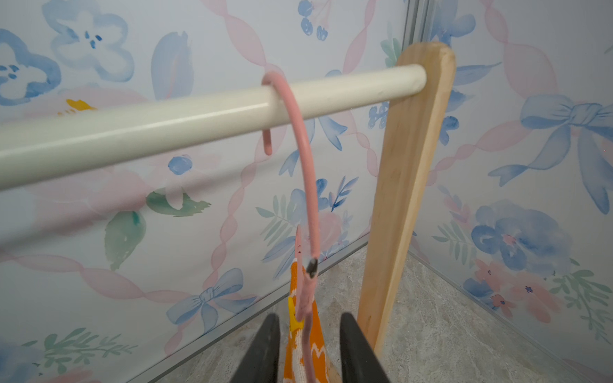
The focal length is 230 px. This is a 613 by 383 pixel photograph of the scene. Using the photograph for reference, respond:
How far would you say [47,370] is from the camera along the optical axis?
1.125ft

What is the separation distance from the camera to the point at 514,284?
47.3 centimetres

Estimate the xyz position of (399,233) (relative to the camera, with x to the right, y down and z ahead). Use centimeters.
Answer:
(5.8, 2.5, 14.5)

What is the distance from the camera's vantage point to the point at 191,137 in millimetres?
70

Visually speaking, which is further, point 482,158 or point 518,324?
point 518,324

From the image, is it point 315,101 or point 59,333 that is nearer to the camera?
point 315,101

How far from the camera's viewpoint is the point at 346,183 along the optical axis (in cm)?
55.9

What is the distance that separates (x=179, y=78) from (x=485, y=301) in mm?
729

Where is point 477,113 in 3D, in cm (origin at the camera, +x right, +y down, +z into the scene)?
(32.4, -13.8, 43.3)

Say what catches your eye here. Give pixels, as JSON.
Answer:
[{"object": "orange towel", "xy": [322, 374]}, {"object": "pink hanger", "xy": [304, 150]}]

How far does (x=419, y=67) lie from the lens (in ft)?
0.35

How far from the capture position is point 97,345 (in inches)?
14.59

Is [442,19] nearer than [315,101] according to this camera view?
No

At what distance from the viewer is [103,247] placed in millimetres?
324

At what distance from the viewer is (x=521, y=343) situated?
428 mm

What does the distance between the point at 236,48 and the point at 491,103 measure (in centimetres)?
43.9

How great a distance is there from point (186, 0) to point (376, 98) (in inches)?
11.64

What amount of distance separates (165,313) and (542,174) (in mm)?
686
